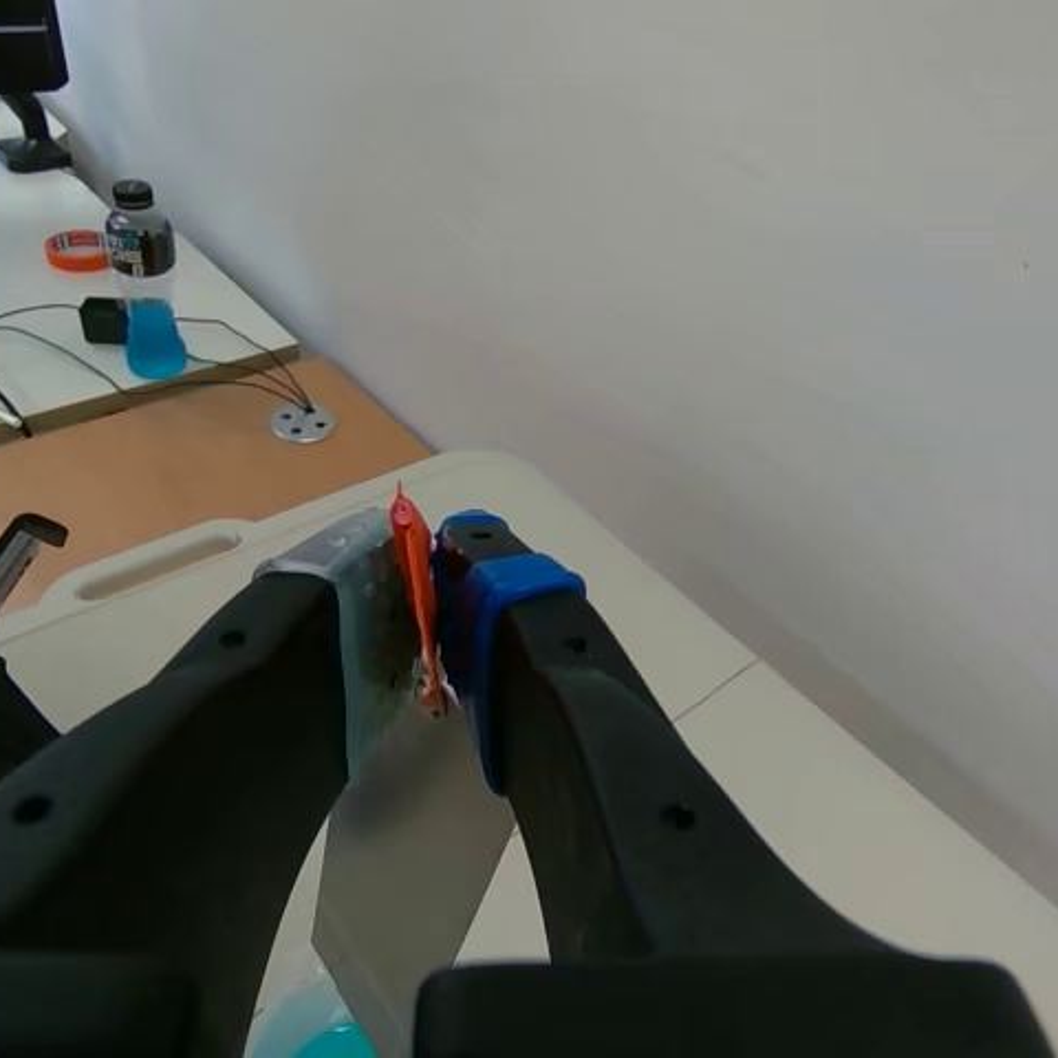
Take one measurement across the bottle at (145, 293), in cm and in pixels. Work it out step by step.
True span ≈ 22.5 cm
Edge pixels: (133, 179), (155, 378)
Apparent span = sqrt((155 - 133)^2 + (378 - 179)^2) = 200 px
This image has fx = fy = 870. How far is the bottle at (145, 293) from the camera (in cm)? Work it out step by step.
Distance from the camera = focal length * true span / apparent span = 870 * 22.5 / 200 = 97.9 cm
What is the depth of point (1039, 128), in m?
0.442
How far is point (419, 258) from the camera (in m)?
0.886
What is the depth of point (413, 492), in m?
0.608
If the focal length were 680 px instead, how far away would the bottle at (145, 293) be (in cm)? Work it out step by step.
Distance from the camera = focal length * true span / apparent span = 680 * 22.5 / 200 = 76.5 cm
